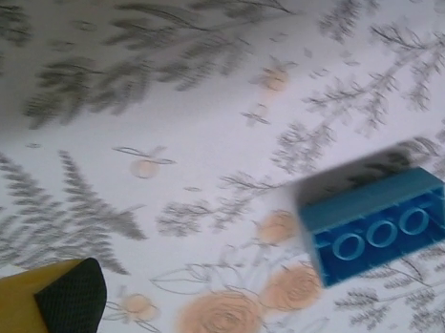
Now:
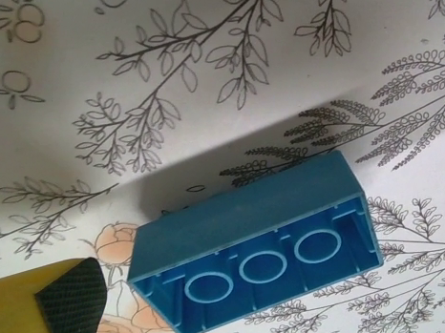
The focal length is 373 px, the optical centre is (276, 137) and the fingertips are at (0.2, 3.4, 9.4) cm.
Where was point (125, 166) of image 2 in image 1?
[297, 169]
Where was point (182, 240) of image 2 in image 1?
[337, 212]
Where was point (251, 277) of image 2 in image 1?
[375, 241]
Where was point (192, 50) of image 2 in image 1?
[351, 101]
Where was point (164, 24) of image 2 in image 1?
[342, 86]
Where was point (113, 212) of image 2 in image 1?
[278, 201]
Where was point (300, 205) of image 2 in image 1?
[409, 189]
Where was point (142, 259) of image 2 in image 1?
[317, 219]
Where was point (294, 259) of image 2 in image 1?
[399, 230]
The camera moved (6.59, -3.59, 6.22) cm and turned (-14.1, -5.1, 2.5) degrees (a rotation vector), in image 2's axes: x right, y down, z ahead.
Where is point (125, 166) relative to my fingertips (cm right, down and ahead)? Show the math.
Same point in image 1: (297, 169)
Lens distortion: small
Corrected for the turn = (297, 169) rotated by (14.1, 5.1, -2.5) degrees = (330, 75)
Disparity in x = 330 - 125 = 205 px
Pixels from centre = 330 - 276 = 54 px
Depth = (focal length * move right - pixels from centre * move ahead) / disparity = (373 * 6.59 - 54 * 6.22) / 205 = (2458.07 - 335.88) / 205 = 2122.19 / 205 = 10.4 cm
Right of the camera = (x - centre x) * depth / focal length = (125 - 276) * 10.4 / 373 = -4.2 cm
Down from the camera = (y - centre y) * depth / focal length = (166 - 137) * 10.4 / 373 = 0.8 cm
Offset = (right, down, depth) - fingertips = (-4.2, 0.8, 10.4) - (0.2, 3.4, 9.4) = (-4.4, -2.6, 1.0) cm
Would the fingertips close on that exact spot? no
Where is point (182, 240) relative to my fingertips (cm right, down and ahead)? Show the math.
Same point in image 1: (337, 212)
Lens distortion: small
Corrected for the turn = (337, 212) rotated by (14.1, 5.1, -2.5) degrees = (372, 116)
Disparity in x = 372 - 182 = 190 px
Pixels from centre = 372 - 276 = 96 px
Depth = (focal length * move right - pixels from centre * move ahead) / disparity = (373 * 6.59 - 96 * 6.22) / 190 = (2458.07 - 597.12) / 190 = 1860.95 / 190 = 9.8 cm
Right of the camera = (x - centre x) * depth / focal length = (182 - 276) * 9.8 / 373 = -2.5 cm
Down from the camera = (y - centre y) * depth / focal length = (240 - 137) * 9.8 / 373 = 2.7 cm
Offset = (right, down, depth) - fingertips = (-2.5, 2.7, 9.8) - (0.2, 3.4, 9.4) = (-2.7, -0.7, 0.4) cm
Would the fingertips close on that exact spot? maybe
